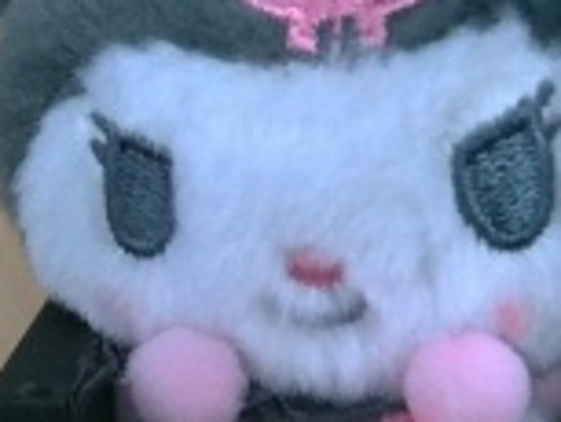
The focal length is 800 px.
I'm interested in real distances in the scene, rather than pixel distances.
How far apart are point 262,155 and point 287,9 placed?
0.013 metres

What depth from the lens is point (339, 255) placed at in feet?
0.235

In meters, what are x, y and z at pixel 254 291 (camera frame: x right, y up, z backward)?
(-0.002, -0.008, -0.074)

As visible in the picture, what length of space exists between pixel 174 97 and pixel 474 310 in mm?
33

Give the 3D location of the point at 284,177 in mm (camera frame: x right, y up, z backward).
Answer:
(0, 3, -71)

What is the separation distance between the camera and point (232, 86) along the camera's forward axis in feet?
0.234

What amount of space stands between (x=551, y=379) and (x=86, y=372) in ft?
0.154

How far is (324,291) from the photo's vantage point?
0.239ft

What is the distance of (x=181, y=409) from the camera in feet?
0.240

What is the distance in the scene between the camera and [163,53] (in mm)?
72

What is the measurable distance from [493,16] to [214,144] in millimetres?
26

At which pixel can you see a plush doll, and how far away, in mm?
(339, 199), 71 mm

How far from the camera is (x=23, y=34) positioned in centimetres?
7.4

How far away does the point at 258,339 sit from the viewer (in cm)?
7.5

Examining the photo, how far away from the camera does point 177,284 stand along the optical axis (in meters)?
0.075
